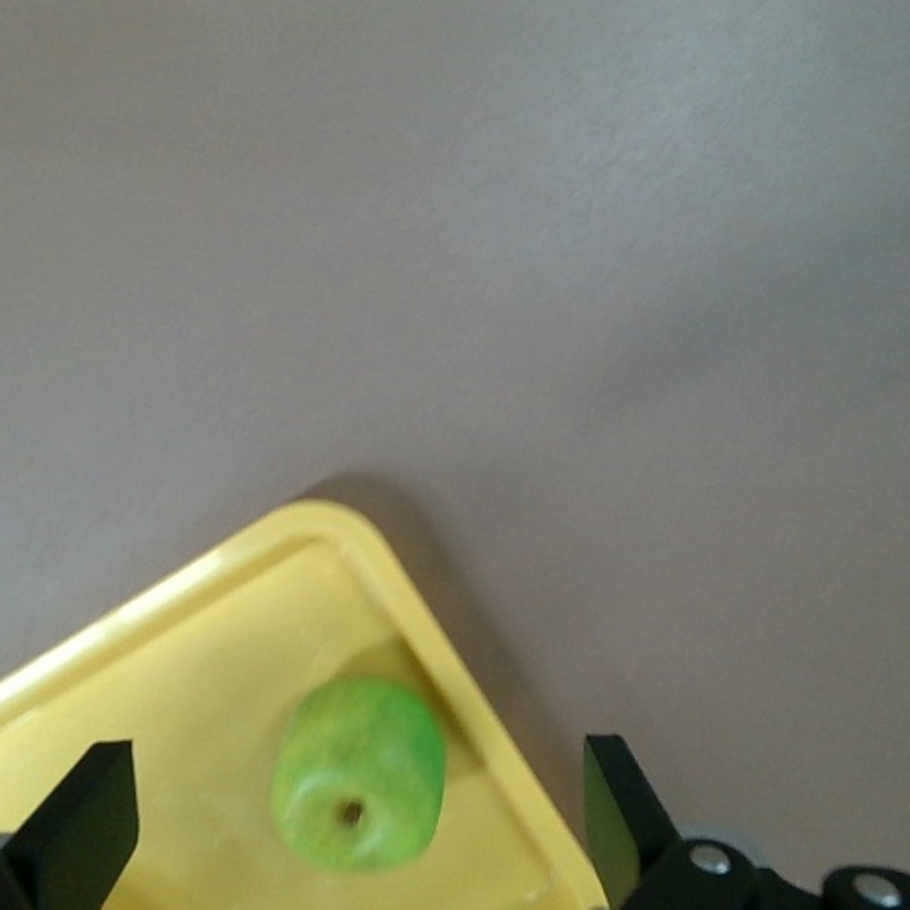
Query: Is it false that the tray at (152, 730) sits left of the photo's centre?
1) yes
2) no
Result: 2
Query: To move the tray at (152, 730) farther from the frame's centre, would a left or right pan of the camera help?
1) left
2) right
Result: 2
